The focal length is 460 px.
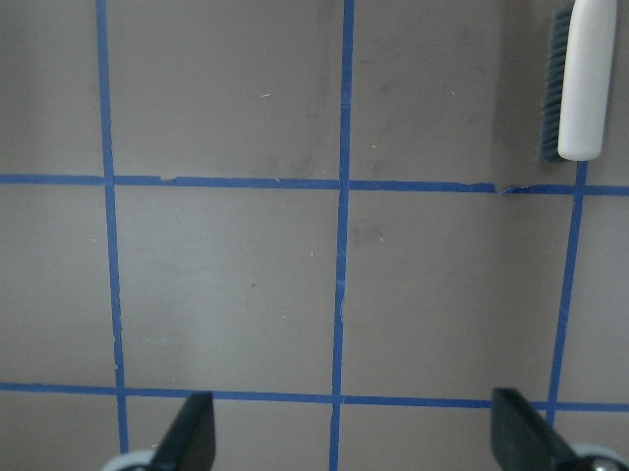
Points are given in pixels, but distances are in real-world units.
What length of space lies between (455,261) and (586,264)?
0.13 m

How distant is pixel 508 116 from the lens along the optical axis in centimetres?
44.7

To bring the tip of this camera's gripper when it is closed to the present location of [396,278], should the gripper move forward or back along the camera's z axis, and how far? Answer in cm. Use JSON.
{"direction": "forward", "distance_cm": 32.1}

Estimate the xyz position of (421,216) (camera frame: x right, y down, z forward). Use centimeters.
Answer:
(10.8, -2.1, 46.9)

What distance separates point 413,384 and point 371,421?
0.07m

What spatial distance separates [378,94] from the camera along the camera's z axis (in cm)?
44.8

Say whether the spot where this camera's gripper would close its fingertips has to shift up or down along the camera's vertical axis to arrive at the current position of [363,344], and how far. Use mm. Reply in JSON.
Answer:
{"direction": "down", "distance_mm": 60}

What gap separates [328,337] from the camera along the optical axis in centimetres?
49.7

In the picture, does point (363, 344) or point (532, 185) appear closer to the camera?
point (532, 185)

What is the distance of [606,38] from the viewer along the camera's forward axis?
38.1 centimetres

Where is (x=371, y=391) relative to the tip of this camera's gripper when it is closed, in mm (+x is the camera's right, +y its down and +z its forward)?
(49, 113, 346)

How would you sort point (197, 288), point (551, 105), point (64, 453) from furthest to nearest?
point (64, 453)
point (197, 288)
point (551, 105)

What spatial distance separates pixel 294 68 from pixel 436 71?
0.455 ft

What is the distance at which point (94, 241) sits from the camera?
48.7cm

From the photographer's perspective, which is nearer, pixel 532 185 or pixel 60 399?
pixel 532 185

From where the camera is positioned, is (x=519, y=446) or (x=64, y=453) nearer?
(x=519, y=446)

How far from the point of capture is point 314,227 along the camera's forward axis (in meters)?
0.47

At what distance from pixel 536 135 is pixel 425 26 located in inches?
6.00

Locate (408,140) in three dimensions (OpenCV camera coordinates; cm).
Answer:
(9.2, -9.6, 45.6)

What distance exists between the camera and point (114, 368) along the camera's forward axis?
513 millimetres

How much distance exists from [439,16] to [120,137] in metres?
0.34

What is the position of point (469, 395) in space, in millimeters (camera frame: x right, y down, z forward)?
(169, 176, 503)

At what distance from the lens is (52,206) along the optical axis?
482 mm

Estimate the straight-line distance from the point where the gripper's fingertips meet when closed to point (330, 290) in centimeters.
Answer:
32.7

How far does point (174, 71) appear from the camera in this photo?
0.45 meters

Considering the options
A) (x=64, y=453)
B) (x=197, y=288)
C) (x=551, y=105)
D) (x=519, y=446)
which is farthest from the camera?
(x=64, y=453)

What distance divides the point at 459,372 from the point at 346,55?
13.91 inches
